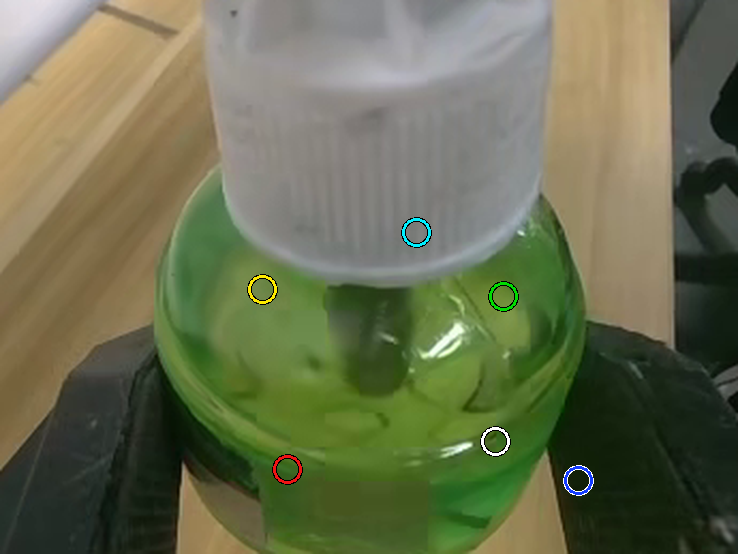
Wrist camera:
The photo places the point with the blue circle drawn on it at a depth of 3.3 in.
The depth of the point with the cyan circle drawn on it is 2.5 in.
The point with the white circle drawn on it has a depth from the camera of 2.9 in.
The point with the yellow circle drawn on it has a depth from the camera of 2.8 in.
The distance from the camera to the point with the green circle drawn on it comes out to 2.9 in.
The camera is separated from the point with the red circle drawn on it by 2.9 in.
